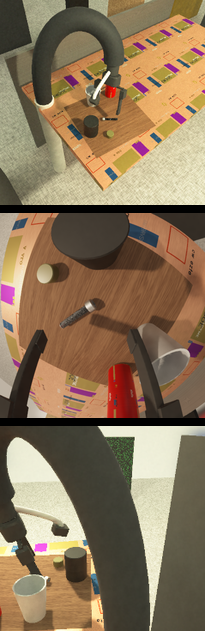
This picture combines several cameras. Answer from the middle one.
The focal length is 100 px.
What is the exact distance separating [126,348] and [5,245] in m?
1.732

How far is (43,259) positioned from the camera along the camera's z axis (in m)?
0.134

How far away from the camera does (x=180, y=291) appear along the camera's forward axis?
0.144 m

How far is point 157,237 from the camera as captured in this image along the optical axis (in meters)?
0.116

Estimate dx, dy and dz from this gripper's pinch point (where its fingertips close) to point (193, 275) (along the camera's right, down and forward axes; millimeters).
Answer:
(199, -100, 17)

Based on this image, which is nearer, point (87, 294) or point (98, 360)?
point (87, 294)

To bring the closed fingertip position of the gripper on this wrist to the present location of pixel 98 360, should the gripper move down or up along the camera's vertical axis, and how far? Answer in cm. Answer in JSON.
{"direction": "down", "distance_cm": 7.4}

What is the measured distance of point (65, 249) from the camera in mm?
60

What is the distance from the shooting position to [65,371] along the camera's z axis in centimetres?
22.3

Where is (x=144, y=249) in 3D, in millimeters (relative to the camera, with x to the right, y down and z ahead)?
(67, -102, 126)

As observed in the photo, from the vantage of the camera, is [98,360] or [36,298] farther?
[98,360]

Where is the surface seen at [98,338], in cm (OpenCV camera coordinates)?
(-0.7, 4.2, 18.1)

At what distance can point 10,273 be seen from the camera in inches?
5.51

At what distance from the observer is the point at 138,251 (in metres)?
0.128

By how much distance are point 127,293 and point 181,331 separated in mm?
151

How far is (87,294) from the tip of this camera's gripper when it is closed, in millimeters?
70

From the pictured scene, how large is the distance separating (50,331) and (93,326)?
0.297 feet

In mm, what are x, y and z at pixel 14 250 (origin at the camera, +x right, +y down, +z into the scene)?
(-182, -138, 123)

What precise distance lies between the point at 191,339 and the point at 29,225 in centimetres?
44.1

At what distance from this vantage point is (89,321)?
0.558 feet

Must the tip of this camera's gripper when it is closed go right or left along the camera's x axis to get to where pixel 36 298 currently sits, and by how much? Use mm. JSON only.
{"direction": "left", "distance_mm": 103}

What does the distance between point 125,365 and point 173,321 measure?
13.3 centimetres

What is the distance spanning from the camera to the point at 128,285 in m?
0.147

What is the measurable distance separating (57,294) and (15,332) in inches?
6.79
